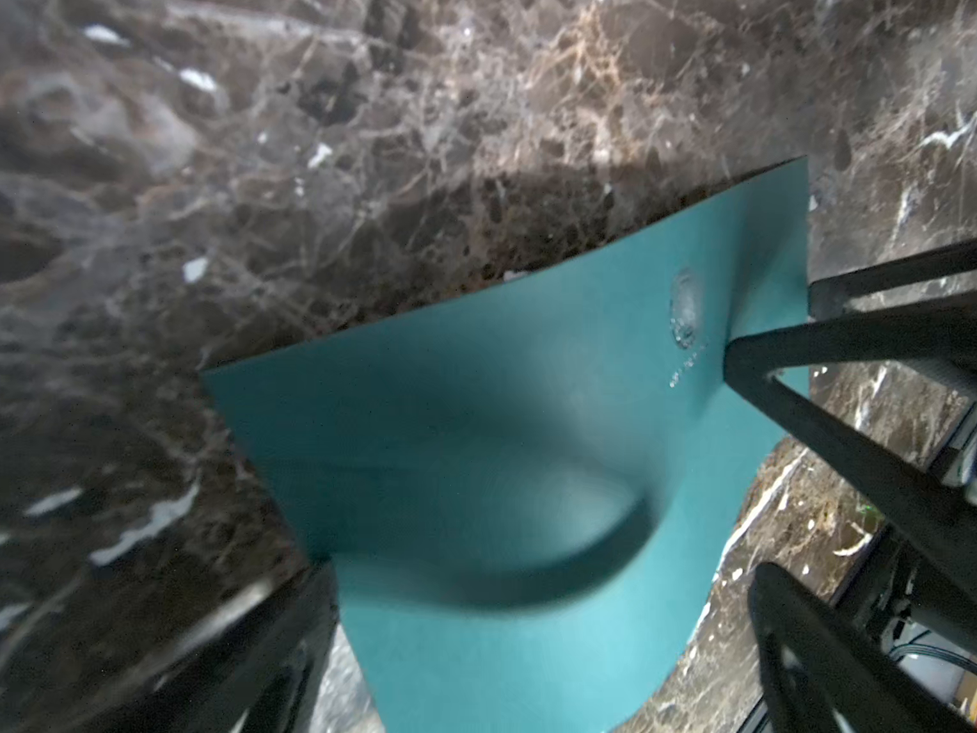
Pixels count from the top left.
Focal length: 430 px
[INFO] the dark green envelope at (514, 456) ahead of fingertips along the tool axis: 26 mm
